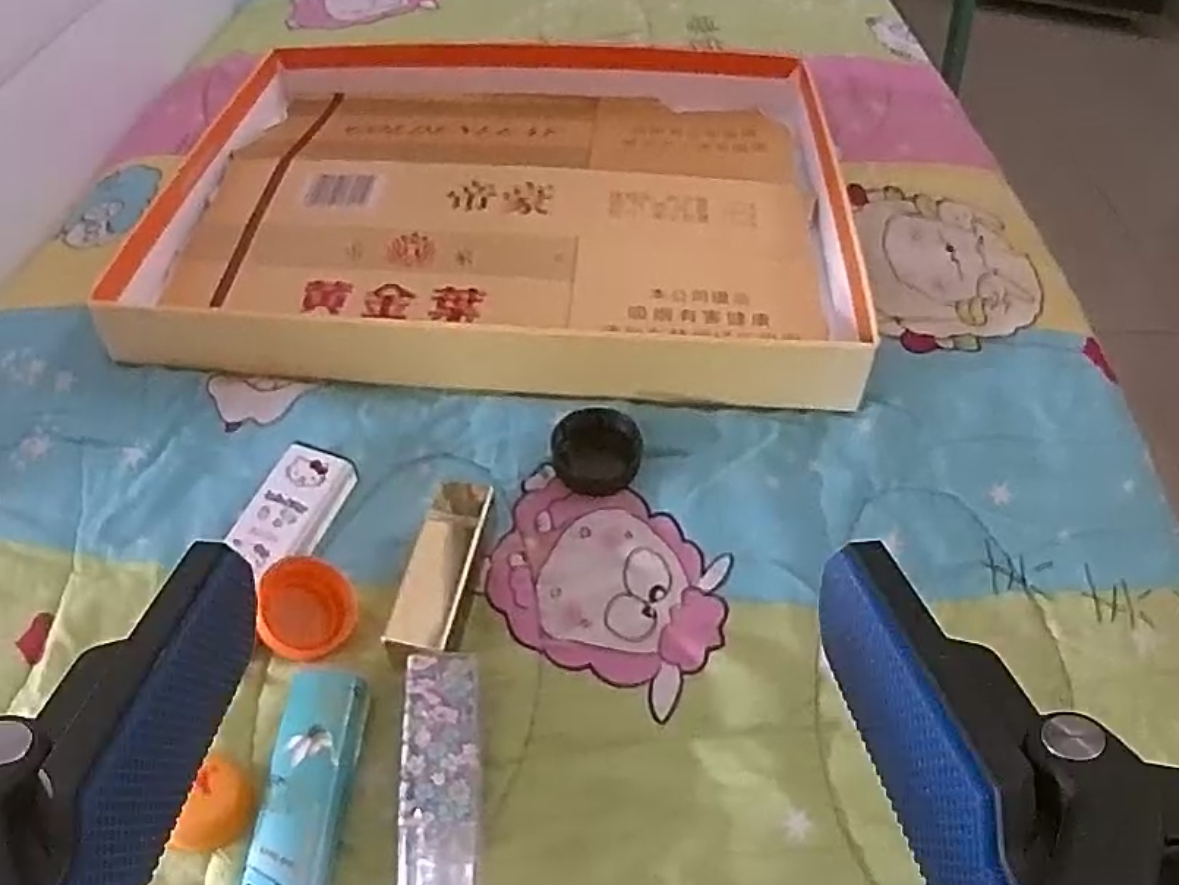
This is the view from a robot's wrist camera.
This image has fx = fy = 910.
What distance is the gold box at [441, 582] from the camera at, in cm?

25.3 cm.

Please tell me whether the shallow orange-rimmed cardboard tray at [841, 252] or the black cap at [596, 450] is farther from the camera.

The shallow orange-rimmed cardboard tray.

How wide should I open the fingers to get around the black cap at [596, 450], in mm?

31 mm.

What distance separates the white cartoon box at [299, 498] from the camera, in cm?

28.4 cm.

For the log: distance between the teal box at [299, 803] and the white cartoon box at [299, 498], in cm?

10.5 cm.

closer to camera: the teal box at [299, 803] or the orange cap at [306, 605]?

The teal box.

